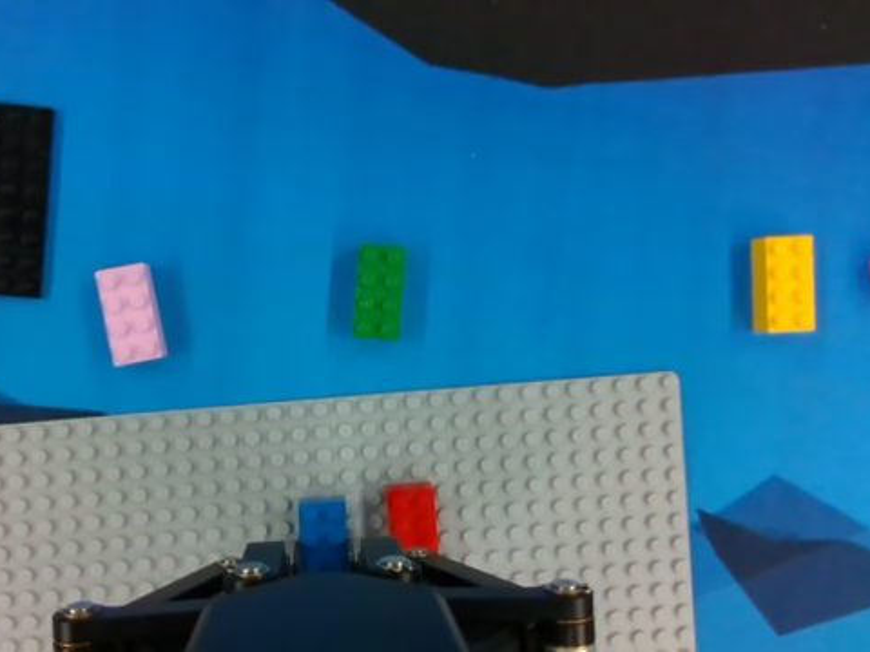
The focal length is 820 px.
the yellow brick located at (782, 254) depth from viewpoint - 27.4 centimetres
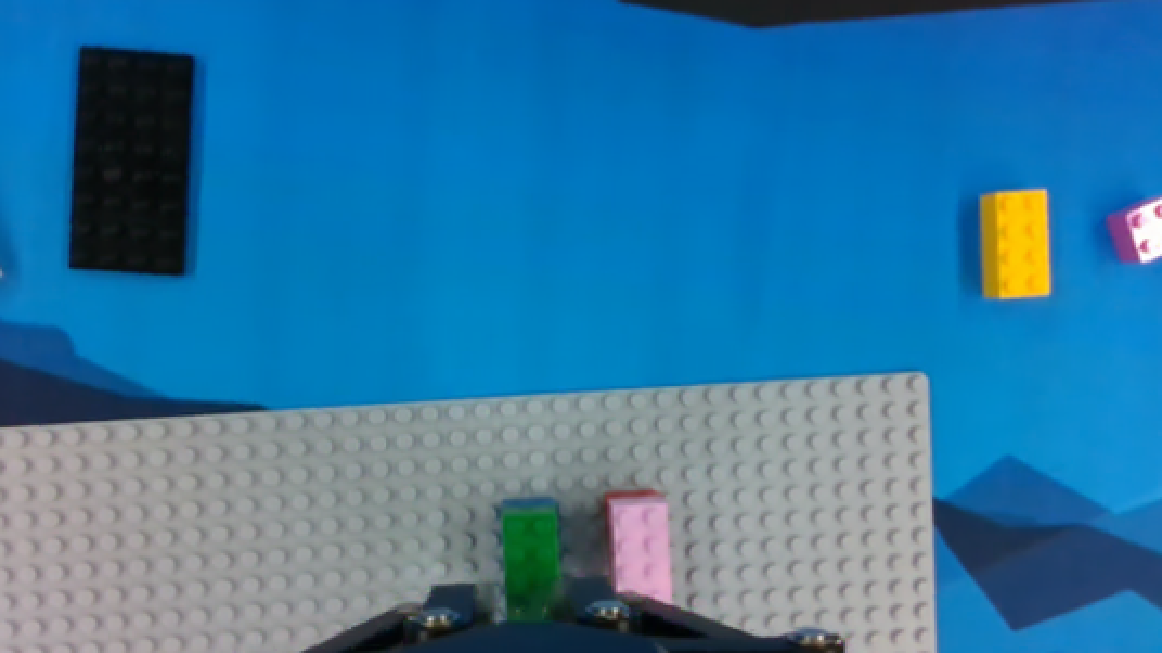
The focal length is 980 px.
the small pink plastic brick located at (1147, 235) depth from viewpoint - 30.5 centimetres
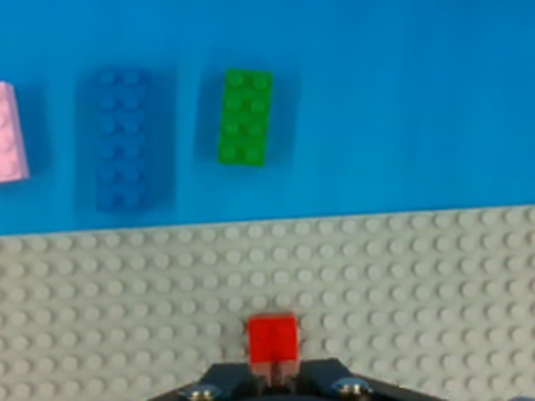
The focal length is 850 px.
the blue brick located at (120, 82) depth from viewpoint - 29.2 centimetres
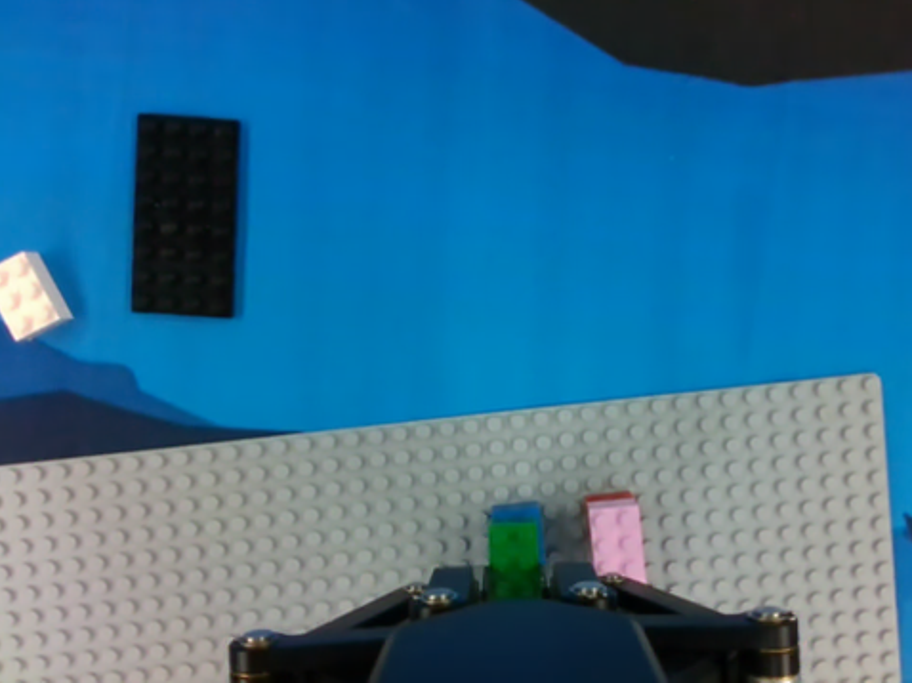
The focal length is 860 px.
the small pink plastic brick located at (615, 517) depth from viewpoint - 27.8 centimetres
